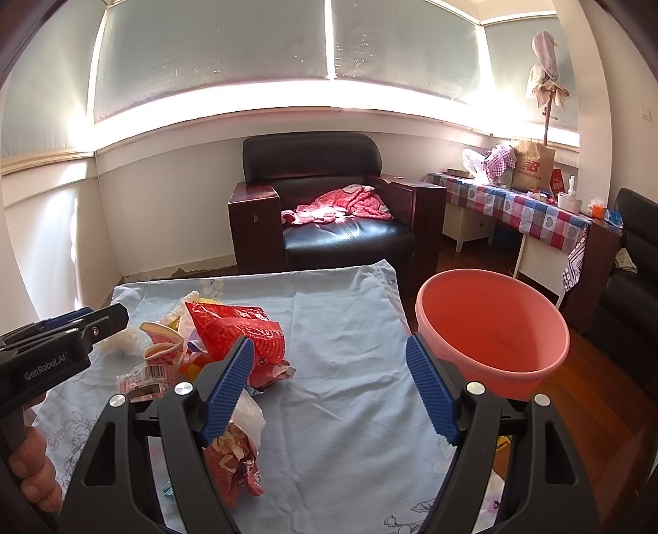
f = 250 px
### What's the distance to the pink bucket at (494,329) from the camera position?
14.2 inches

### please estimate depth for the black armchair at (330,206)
48.5 inches

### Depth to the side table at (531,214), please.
40.1 inches

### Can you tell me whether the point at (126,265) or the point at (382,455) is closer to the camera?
The point at (382,455)

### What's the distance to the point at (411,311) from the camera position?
43.5 inches

